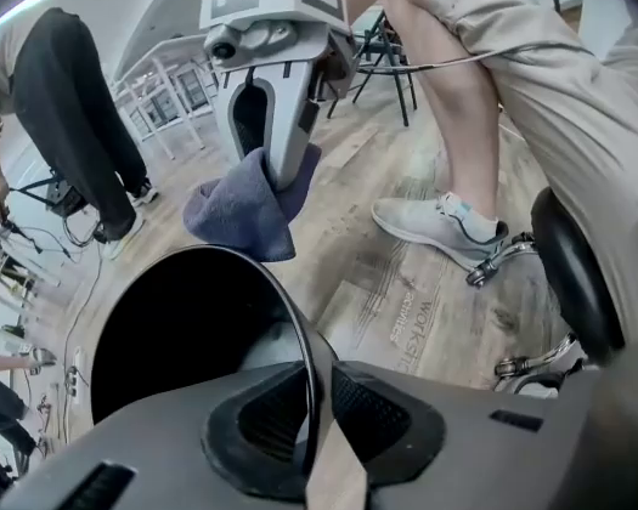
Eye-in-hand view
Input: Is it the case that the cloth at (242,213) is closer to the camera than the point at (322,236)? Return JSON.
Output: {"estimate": true}
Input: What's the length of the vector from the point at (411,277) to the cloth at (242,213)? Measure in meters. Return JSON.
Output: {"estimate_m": 0.345}
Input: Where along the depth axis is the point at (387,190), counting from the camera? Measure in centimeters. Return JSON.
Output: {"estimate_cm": 51.7}
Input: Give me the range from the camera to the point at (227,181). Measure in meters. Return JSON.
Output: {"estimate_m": 0.123}
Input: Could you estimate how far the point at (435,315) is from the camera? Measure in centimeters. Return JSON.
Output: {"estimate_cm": 30.5}
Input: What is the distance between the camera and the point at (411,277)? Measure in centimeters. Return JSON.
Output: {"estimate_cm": 35.7}
